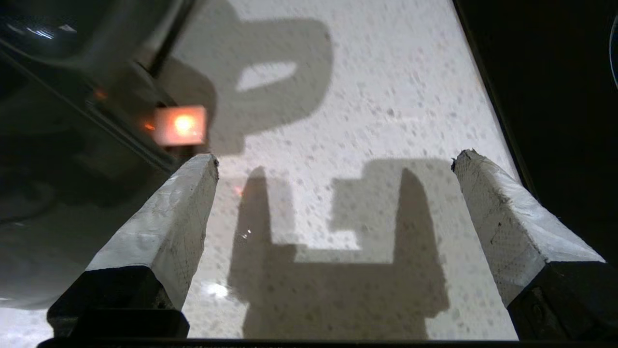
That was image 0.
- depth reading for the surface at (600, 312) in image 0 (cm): 6.1
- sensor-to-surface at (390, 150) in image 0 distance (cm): 16.4
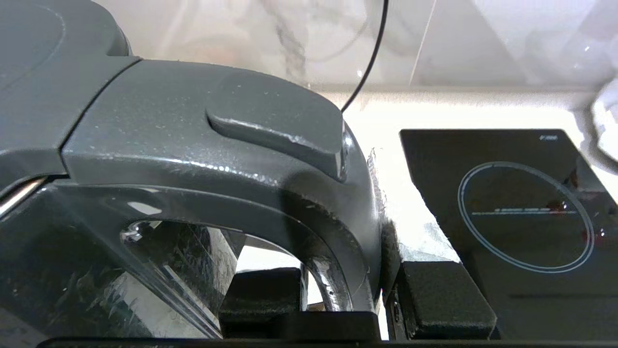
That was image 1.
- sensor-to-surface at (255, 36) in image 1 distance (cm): 48.7
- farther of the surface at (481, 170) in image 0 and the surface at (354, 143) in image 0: surface at (354, 143) in image 0
